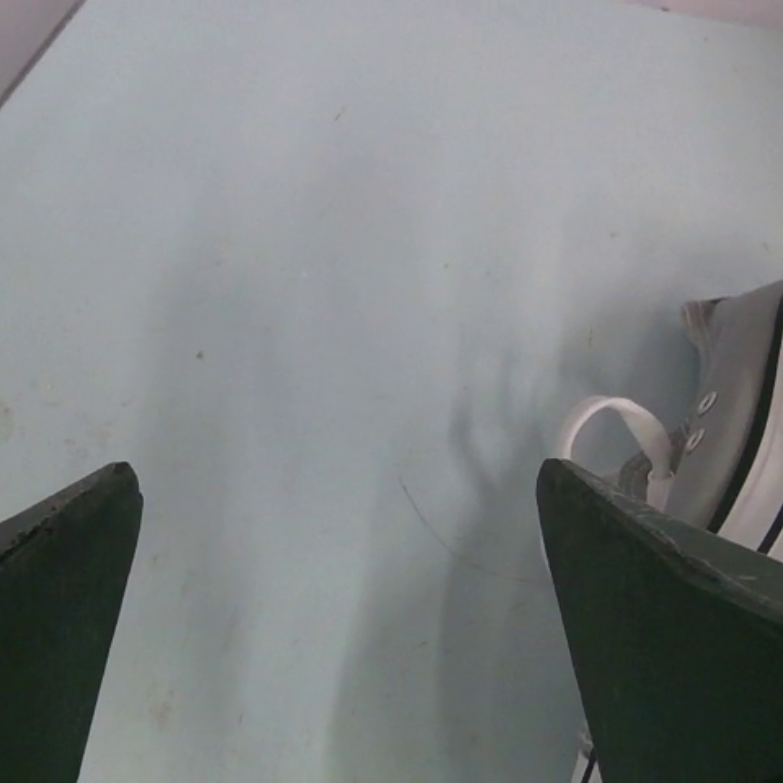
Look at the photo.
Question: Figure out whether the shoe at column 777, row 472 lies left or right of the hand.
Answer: Right

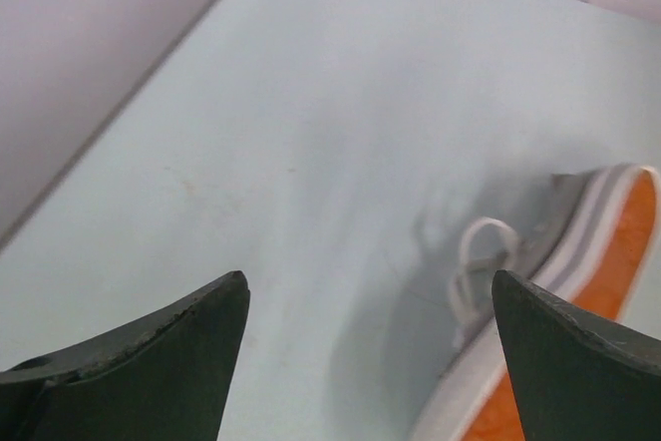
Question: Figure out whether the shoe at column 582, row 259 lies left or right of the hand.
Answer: Right

